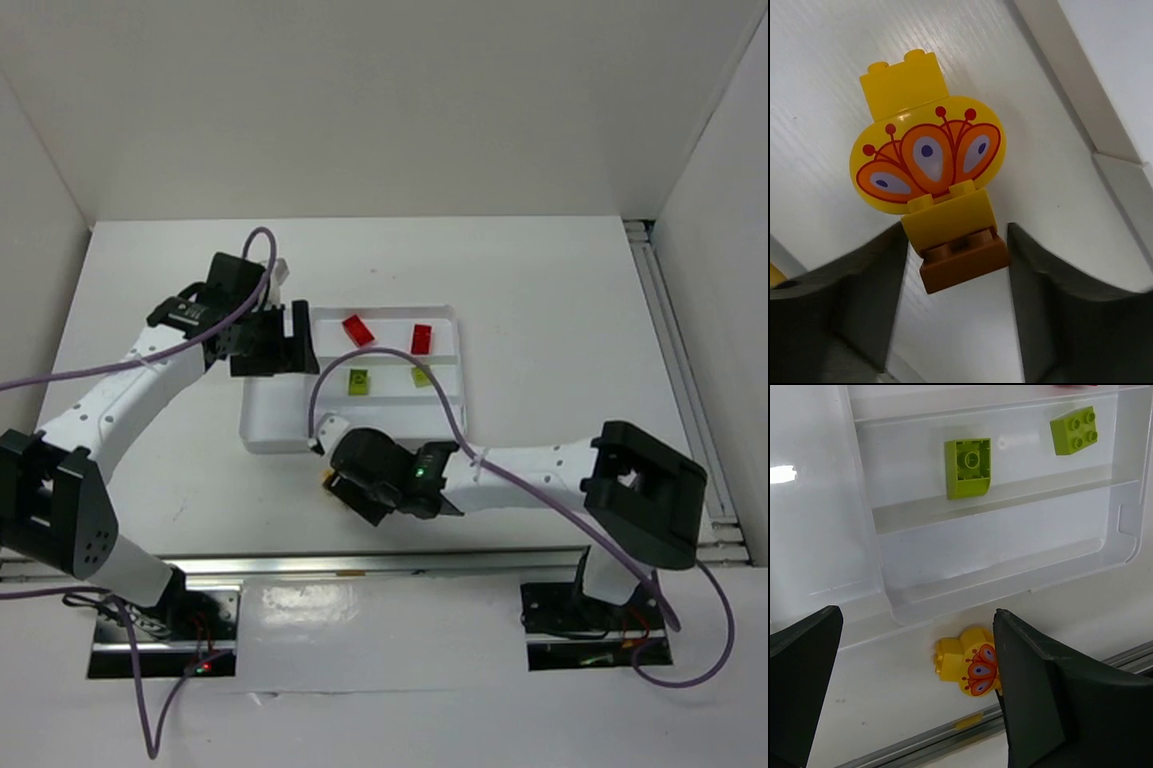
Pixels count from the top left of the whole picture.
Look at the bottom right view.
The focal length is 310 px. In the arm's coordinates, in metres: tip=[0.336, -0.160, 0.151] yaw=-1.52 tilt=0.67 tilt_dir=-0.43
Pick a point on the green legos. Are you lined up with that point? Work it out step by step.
Green legos: at (967, 465)
Spot straight below the gripper: (866, 554)
Error right in the image ≈ 0.080 m
Error up in the image ≈ 0.073 m
Image right, in the arm's axes = (cos(yaw), sin(yaw)) = (cos(-1.52), sin(-1.52)) = (0.051, -0.999)
Image up, in the arm's axes = (-sin(yaw), cos(yaw)) = (0.999, 0.051)
Move = error right × image right + error up × image up = 0.080 × (0.051, -0.999) + 0.073 × (0.999, 0.051) = (0.077, -0.076) m
New position = tip + move = (0.336, -0.160) + (0.077, -0.076) = (0.413, -0.236) m
Length of the move = √(0.077² + (-0.076)²) = 0.108 m
Lined up (within 0.02 m)? 0.108 ≥ 0.02, so no
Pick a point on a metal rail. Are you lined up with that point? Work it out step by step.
Metal rail: at (934, 737)
Spot straight below the gripper: (866, 554)
Error right in the image ≈ 0.071 m
Error up in the image ≈ -0.233 m
Image right, in the arm's axes = (cos(yaw), sin(yaw)) = (cos(-1.52), sin(-1.52)) = (0.051, -0.999)
Image up, in the arm's axes = (-sin(yaw), cos(yaw)) = (0.999, 0.051)
Move = error right × image right + error up × image up = 0.071 × (0.051, -0.999) + (-0.233) × (0.999, 0.051) = (-0.229, -0.083) m
New position = tip + move = (0.336, -0.160) + (-0.229, -0.083) = (0.107, -0.243) m
Length of the move = √((-0.229)² + (-0.083)²) = 0.244 m
Lined up (within 0.02 m)? 0.244 ≥ 0.02, so no
